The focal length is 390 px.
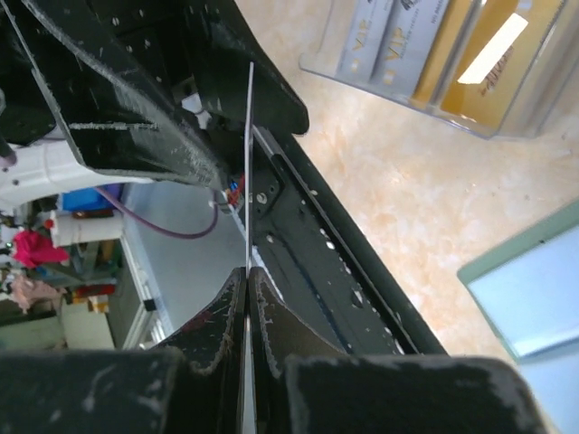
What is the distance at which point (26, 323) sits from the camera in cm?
537.2

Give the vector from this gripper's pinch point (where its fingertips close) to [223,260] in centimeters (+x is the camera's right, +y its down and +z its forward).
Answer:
(-9.1, 4.8, 46.7)

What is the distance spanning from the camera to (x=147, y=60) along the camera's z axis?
186mm

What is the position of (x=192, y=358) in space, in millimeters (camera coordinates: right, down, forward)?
(-17, 25, 67)

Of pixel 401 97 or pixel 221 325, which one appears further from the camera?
pixel 401 97

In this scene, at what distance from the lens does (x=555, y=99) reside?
10.81 inches

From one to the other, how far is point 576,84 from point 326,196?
0.241 m

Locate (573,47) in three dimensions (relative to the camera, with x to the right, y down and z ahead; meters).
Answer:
(0.183, -0.110, 0.266)

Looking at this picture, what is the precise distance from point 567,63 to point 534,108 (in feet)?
0.106

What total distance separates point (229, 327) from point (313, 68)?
407 millimetres

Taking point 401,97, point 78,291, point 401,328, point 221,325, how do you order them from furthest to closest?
point 78,291, point 401,328, point 401,97, point 221,325

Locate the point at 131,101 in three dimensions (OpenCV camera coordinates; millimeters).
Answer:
(-63, -46, 151)

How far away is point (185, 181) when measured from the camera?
0.528 ft

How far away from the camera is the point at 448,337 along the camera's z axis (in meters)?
0.345

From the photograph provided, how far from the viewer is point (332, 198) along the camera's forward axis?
1.440 feet

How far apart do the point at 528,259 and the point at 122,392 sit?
312 mm

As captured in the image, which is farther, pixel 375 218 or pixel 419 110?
pixel 375 218

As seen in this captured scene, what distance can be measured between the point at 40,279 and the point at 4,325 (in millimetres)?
3156

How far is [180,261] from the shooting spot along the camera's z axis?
2.425 ft

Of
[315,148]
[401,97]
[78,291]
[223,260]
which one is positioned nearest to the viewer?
[401,97]

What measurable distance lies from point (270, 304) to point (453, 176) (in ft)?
0.897

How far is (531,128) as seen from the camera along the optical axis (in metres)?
0.286

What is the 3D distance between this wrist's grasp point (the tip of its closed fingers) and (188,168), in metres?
0.048

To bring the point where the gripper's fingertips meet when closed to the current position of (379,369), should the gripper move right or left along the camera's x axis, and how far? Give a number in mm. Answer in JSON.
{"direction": "right", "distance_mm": 23}

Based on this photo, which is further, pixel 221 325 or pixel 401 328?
pixel 401 328

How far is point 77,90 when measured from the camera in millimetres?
162

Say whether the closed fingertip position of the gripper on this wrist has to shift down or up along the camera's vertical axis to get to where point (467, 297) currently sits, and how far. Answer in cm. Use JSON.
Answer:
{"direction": "down", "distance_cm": 4.4}
